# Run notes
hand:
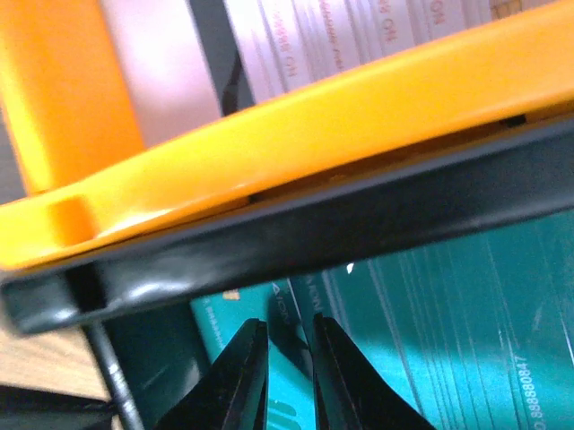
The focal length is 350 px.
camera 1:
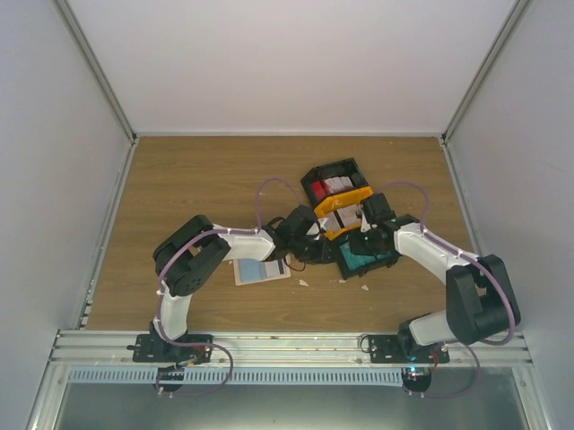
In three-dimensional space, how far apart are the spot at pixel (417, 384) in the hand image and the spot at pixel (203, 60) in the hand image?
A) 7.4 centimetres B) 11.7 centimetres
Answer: B
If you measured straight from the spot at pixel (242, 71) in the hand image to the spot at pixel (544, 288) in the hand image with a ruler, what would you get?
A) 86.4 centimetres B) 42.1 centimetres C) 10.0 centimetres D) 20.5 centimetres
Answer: C
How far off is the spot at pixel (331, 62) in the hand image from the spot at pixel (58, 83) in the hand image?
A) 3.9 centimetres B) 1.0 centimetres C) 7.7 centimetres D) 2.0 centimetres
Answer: C
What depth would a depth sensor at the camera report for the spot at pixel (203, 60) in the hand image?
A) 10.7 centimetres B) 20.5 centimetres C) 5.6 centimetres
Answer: A
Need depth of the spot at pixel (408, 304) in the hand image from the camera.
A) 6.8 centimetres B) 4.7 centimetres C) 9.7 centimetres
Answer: C
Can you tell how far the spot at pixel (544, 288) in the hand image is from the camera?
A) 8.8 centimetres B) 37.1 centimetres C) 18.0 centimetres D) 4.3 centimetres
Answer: A
